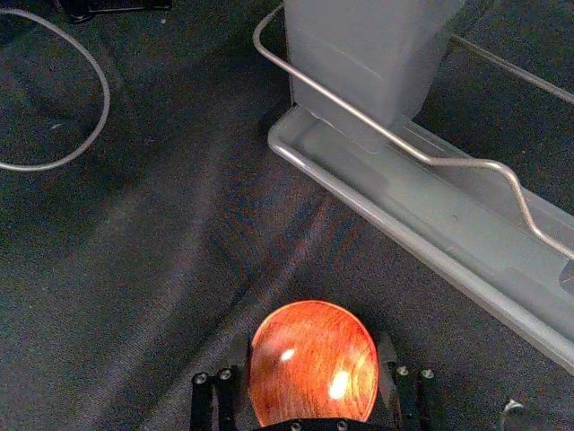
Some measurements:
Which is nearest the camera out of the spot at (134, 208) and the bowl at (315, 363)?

bowl at (315, 363)

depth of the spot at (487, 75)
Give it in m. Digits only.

0.253

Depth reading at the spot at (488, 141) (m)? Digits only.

0.235

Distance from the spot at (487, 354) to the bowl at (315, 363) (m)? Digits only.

0.090

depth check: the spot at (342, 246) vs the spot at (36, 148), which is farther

spot at (36, 148)

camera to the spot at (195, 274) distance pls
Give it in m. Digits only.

0.206

